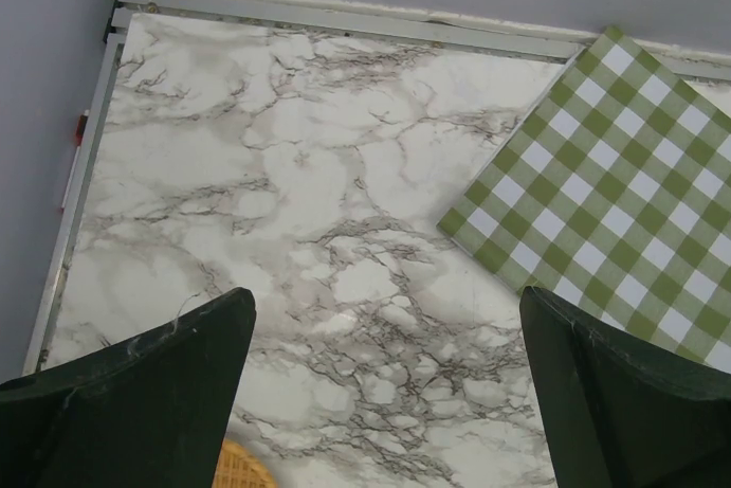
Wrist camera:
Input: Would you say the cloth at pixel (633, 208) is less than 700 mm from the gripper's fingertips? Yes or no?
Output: Yes
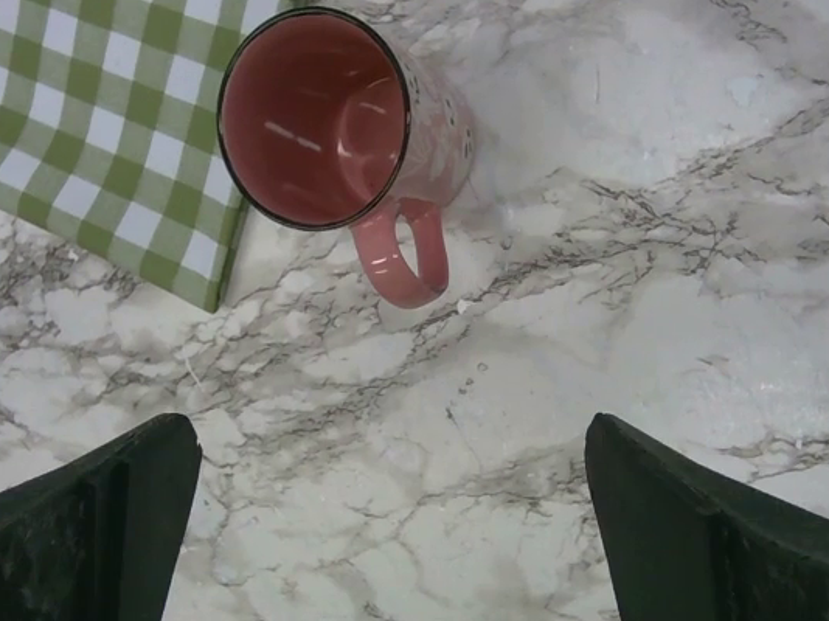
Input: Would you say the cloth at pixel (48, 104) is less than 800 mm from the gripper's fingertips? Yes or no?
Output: Yes
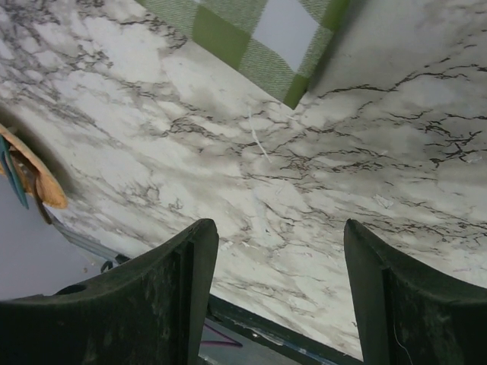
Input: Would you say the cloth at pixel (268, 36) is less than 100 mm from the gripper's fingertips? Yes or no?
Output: Yes
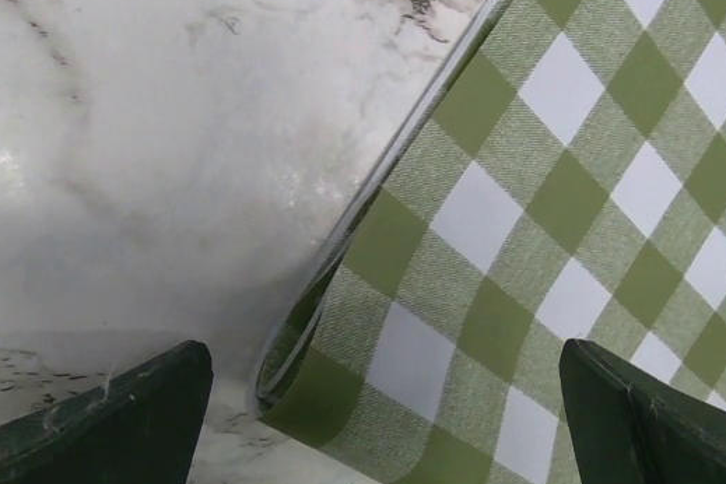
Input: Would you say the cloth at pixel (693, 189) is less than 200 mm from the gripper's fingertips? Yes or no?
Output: Yes
